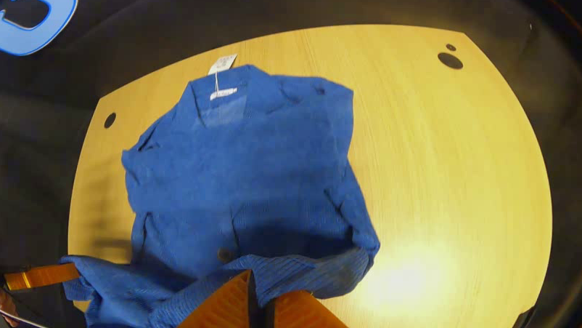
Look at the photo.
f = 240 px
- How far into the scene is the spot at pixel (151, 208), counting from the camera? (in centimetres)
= 33.3
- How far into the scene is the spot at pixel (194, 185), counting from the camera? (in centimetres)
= 35.9
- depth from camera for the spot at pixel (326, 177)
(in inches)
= 12.5
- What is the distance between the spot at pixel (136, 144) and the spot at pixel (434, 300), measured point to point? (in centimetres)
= 64.4
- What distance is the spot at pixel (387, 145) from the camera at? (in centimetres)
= 32.4
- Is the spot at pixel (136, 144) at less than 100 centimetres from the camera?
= Yes
